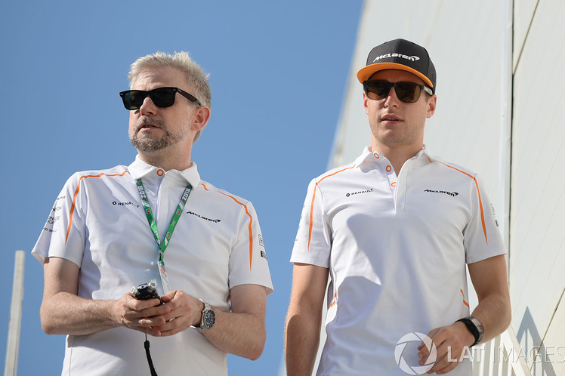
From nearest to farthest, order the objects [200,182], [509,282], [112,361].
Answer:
[112,361], [200,182], [509,282]

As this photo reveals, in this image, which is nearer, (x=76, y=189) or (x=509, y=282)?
(x=76, y=189)

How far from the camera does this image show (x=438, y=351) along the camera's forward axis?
440cm

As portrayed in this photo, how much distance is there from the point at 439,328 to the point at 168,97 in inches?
63.2

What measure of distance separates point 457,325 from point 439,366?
0.19 m

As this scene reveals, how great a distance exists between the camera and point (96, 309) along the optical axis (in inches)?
179

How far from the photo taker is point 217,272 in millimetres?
5140

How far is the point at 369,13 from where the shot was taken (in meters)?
21.3

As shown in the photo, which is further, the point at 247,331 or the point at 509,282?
the point at 509,282

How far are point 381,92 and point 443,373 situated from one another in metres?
1.18

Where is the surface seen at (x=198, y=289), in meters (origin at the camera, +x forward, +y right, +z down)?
(5.00, -0.28, 0.34)

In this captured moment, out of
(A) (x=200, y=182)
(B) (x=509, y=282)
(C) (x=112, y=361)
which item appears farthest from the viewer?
(B) (x=509, y=282)

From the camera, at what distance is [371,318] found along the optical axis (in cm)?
464

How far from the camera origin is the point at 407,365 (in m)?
4.45

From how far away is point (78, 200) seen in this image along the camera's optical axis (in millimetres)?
5180

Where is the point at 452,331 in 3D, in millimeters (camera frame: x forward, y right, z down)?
(4468, 512, 433)

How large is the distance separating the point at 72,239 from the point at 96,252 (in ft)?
0.32

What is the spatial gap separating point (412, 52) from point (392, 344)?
3.98 ft

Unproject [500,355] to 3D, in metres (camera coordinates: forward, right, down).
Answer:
(6.48, 0.95, 0.73)

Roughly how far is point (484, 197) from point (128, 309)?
144 cm

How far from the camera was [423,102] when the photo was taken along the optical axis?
17.4 feet

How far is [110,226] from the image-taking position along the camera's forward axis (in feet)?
16.4

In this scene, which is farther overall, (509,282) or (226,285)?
(509,282)
